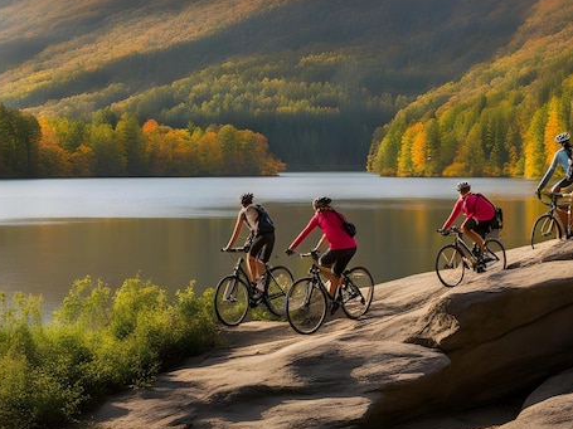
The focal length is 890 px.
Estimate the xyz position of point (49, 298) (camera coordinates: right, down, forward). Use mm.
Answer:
(-7670, 2734, 28617)

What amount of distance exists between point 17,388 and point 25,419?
546 mm

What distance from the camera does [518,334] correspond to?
14121 mm

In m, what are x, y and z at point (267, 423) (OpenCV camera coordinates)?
(-0.27, 2.99, 12.66)

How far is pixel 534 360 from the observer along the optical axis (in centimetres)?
1415

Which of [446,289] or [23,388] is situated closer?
[23,388]

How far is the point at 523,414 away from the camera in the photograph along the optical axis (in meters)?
11.7

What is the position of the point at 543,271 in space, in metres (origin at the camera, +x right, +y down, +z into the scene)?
(4.30, 0.95, 14.83)

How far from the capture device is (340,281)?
55.0 ft

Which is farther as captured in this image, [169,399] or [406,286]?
[406,286]

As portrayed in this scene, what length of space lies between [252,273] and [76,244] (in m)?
29.8

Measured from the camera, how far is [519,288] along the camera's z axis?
46.2 ft

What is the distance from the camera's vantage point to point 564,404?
448 inches

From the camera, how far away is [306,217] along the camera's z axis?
61.7 metres

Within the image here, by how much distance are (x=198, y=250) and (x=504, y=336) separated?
94.6ft

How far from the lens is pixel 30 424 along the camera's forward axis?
43.4ft

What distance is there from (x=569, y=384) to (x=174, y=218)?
166ft

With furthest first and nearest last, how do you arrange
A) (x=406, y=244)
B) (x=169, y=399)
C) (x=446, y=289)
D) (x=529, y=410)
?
(x=406, y=244)
(x=446, y=289)
(x=169, y=399)
(x=529, y=410)

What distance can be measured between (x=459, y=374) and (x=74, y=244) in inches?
1365

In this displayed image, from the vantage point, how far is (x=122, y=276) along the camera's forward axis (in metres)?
33.7

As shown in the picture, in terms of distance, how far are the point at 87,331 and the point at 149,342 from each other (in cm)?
221

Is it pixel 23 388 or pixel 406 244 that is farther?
pixel 406 244

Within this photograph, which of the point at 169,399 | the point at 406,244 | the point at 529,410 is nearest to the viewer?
the point at 529,410
